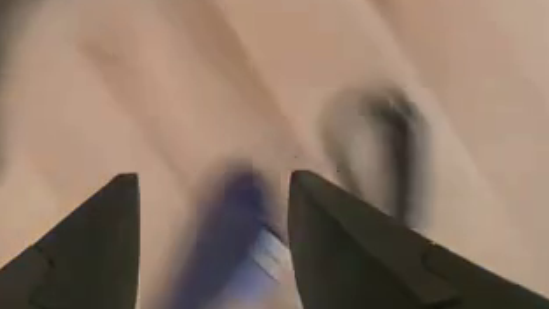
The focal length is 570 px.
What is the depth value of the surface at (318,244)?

Approx. 9.3 cm

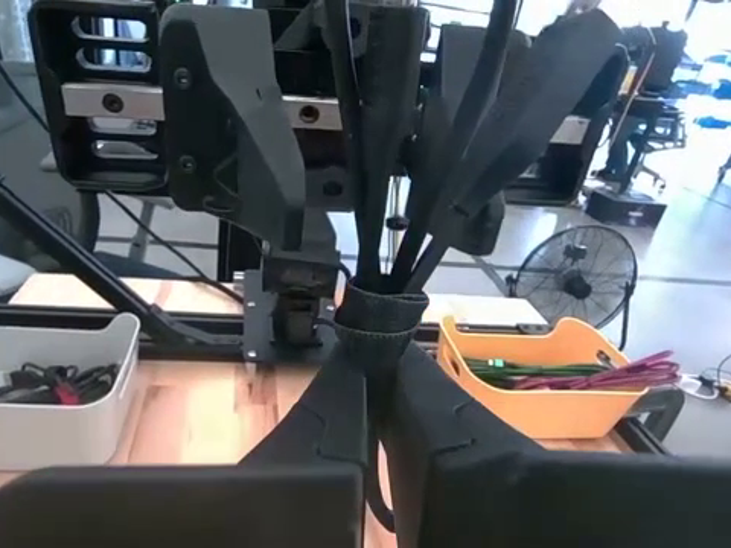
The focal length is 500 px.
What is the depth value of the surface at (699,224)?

Approx. 443.5 cm

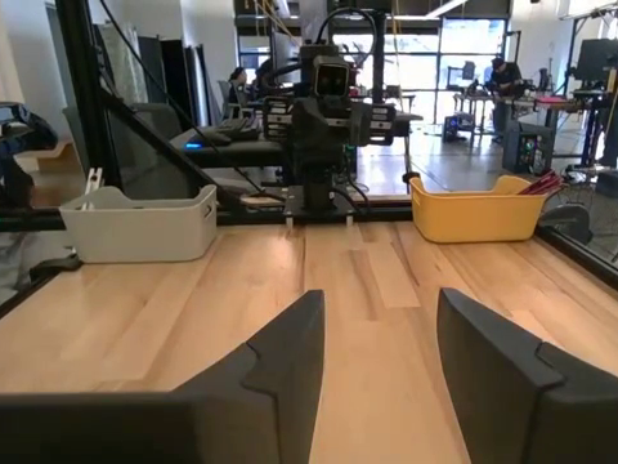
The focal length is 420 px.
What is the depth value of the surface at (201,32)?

Approx. 490.0 cm

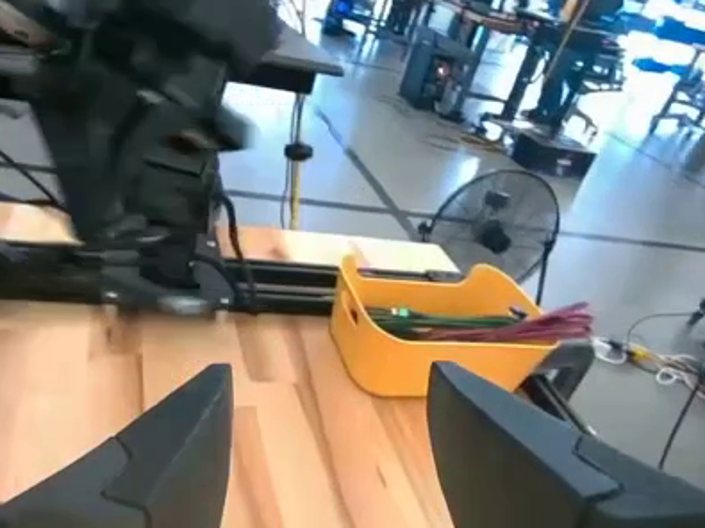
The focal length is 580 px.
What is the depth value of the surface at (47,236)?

Approx. 58.6 cm

